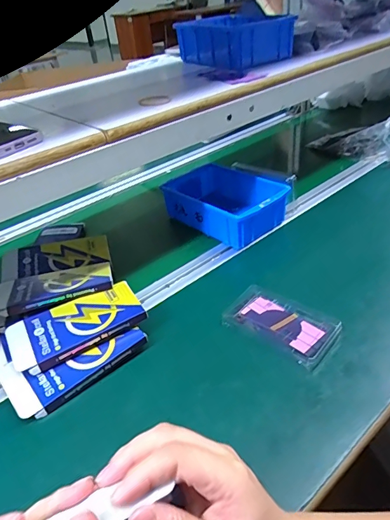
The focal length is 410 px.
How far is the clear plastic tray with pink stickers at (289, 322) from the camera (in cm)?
50.4
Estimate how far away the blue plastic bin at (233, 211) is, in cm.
72.8
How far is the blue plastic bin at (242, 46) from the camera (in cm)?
72.9
